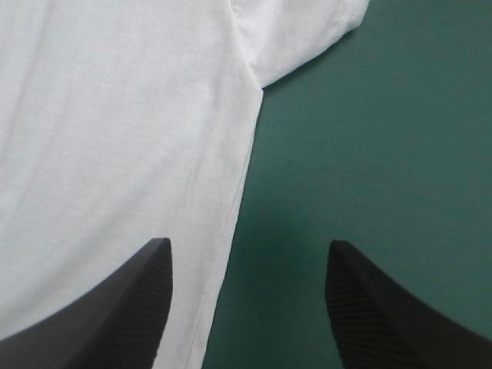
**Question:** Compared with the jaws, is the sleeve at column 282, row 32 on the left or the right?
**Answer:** right

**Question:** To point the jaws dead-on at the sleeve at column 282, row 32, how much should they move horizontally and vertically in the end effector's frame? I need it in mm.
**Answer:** right: 23 millimeters, up: 67 millimeters

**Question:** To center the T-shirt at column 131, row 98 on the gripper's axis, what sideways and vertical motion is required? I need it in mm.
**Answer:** left: 77 millimeters, up: 27 millimeters

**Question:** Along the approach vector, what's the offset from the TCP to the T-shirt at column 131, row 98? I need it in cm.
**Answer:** 14.9 centimeters

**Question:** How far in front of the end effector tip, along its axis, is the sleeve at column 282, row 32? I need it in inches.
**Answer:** 6.5 inches

